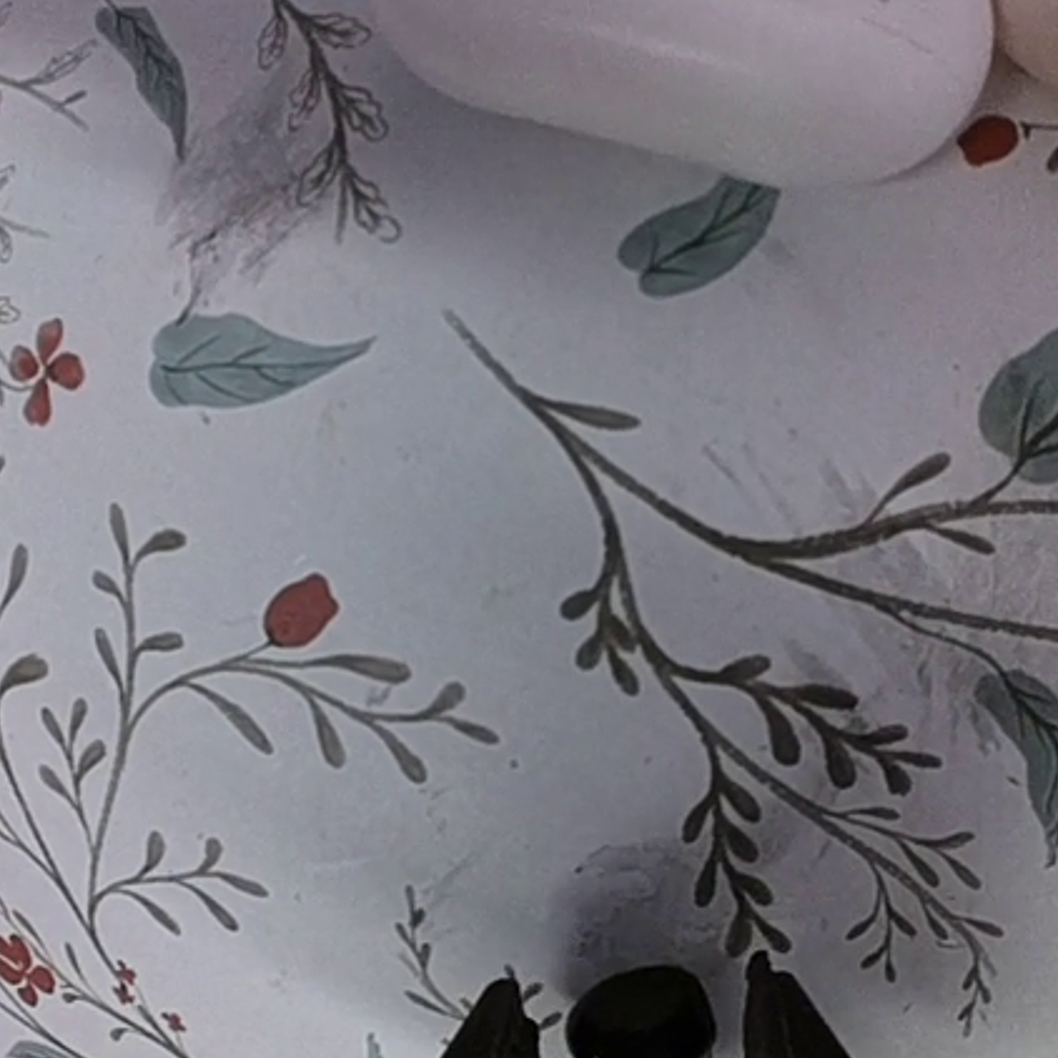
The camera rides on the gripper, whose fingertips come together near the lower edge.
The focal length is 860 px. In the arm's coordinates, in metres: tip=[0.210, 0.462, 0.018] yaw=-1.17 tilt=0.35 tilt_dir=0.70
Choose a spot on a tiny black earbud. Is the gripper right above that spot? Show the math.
Tiny black earbud: at (643, 1029)
Going straight down, the gripper lands at: (642, 992)
Offset right in the image ≈ 0.000 m
Offset up in the image ≈ -0.005 m
Image right, in the arm's axes = (cos(yaw), sin(yaw)) = (cos(-1.17), sin(-1.17)) = (0.390, -0.921)
Image up, in the arm's axes = (-sin(yaw), cos(yaw)) = (0.921, 0.390)
Move = offset right × image right + offset up × image up = 0.000 × (0.390, -0.921) + (-0.005) × (0.921, 0.390) = (-0.005, -0.002) m
Goal = tip + move = (0.210, 0.462) + (-0.005, -0.002) = (0.205, 0.460) m
Distance to move = √((-0.005)² + (-0.002)²) = 0.005 m
Lined up (within 0.02 m)? 0.005 < 0.02, so yes
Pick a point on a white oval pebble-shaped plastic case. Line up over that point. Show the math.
White oval pebble-shaped plastic case: at (765, 78)
Going straight down, the gripper lands at: (642, 992)
Offset right in the image ≈ 0.015 m
Offset up in the image ≈ 0.098 m
Image right, in the arm's axes = (cos(yaw), sin(yaw)) = (cos(-1.17), sin(-1.17)) = (0.390, -0.921)
Image up, in the arm's axes = (-sin(yaw), cos(yaw)) = (0.921, 0.390)
Move = offset right × image right + offset up × image up = 0.015 × (0.390, -0.921) + 0.098 × (0.921, 0.390) = (0.096, 0.024) m
Goal = tip + move = (0.210, 0.462) + (0.096, 0.024) = (0.306, 0.486) m
Distance to move = √(0.096² + 0.024²) = 0.099 m
Lined up before moving (within 0.02 m)? 0.099 ≥ 0.02, so no
